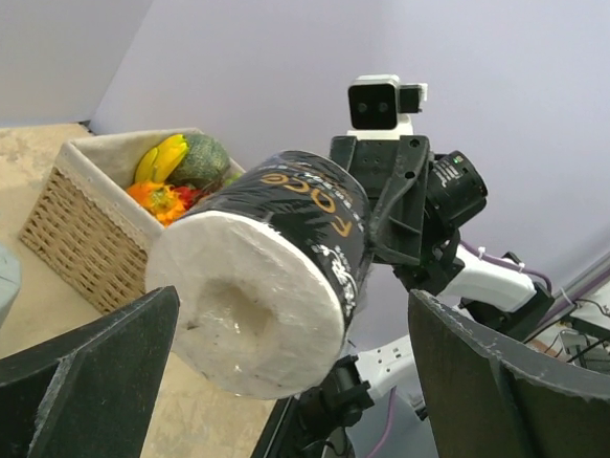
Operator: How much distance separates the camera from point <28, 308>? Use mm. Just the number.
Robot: 541
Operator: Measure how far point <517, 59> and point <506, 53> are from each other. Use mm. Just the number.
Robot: 21
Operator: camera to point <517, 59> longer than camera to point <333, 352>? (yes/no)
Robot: yes
